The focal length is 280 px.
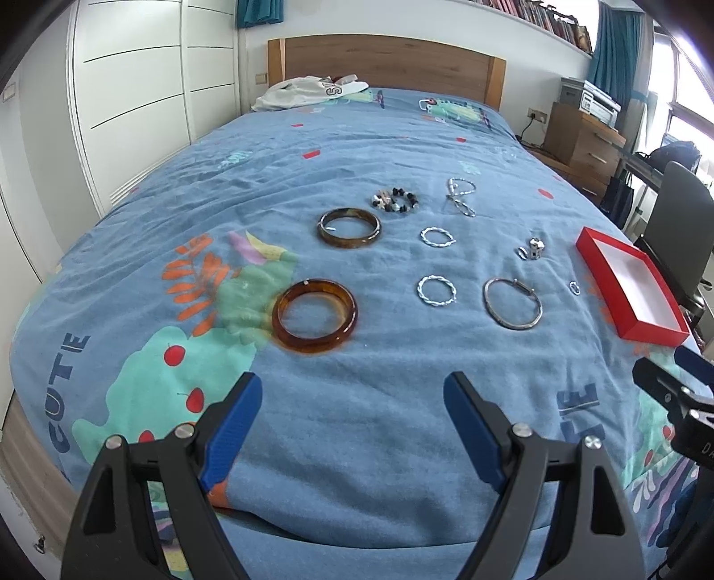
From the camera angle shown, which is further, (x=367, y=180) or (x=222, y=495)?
(x=367, y=180)

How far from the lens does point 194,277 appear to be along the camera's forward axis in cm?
26.7

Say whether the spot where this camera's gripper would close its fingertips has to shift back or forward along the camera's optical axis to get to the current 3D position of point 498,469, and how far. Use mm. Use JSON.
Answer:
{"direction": "back", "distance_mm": 70}

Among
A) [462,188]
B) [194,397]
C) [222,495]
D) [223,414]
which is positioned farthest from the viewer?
[462,188]

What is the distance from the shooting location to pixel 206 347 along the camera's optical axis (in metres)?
0.22

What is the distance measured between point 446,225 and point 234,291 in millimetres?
270

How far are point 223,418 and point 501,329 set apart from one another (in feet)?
0.78

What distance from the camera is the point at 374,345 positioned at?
221mm

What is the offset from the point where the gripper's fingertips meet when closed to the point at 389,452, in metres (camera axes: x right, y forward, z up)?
(0.024, 0.031, -0.066)

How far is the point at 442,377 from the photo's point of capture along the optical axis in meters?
0.20

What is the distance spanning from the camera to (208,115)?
121.1cm

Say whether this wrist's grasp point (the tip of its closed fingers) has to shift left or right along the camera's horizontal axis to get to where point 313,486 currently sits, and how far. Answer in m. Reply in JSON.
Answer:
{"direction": "left", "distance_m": 0.025}

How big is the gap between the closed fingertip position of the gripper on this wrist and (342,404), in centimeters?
6.7

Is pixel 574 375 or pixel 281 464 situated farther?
pixel 574 375

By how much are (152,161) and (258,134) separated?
67.4 centimetres

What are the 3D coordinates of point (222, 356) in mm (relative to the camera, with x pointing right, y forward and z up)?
(-110, 209, -47)

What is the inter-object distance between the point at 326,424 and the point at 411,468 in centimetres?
6.5

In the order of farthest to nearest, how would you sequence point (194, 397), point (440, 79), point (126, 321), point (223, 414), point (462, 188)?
point (440, 79) → point (462, 188) → point (126, 321) → point (194, 397) → point (223, 414)

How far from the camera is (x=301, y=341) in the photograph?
0.716 ft

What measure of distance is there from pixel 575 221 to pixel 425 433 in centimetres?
54.1

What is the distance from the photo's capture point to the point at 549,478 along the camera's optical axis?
5.5 centimetres

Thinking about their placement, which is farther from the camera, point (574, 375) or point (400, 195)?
point (400, 195)

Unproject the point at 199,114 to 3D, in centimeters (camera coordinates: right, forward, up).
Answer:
(-88.3, 112.0, 106.6)

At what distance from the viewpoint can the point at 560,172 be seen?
126.5cm

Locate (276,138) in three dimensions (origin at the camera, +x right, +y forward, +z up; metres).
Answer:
(-0.207, 0.629, 0.440)

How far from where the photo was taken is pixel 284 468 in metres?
0.15

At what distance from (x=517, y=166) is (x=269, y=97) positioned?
128.5cm
